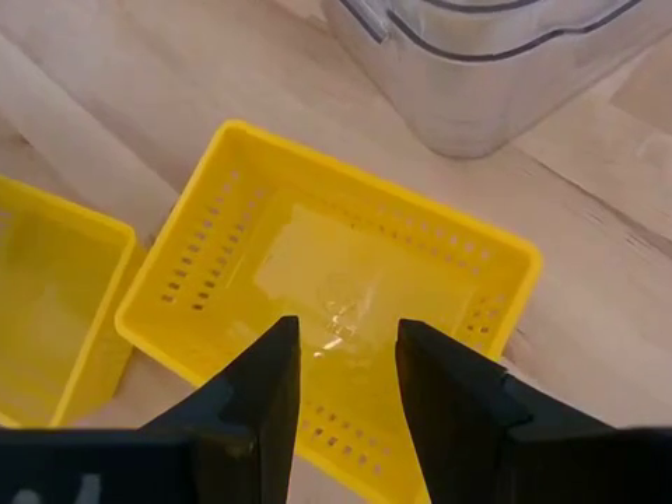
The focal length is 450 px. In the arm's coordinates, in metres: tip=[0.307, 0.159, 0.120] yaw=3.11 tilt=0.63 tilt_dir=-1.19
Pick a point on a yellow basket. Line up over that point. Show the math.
Yellow basket: pixel (0, 331)
Spot straight below the gripper: (402, 343)
Error right in the image ≈ -0.257 m
Error up in the image ≈ 0.008 m
Image right, in the arm's axes = (cos(yaw), sin(yaw)) = (cos(3.11), sin(3.11)) = (-1.000, 0.032)
Image up, in the arm's axes = (-sin(yaw), cos(yaw)) = (-0.032, -1.000)
Move = error right × image right + error up × image up = -0.257 × (-1.000, 0.032) + 0.008 × (-0.032, -1.000) = (0.257, -0.016) m
New position = tip + move = (0.307, 0.159) + (0.257, -0.016) = (0.564, 0.143) m
Length of the move = √(0.257² + (-0.016)²) = 0.257 m
Lined up to begin with (within 0.02 m)? 0.257 ≥ 0.02, so no
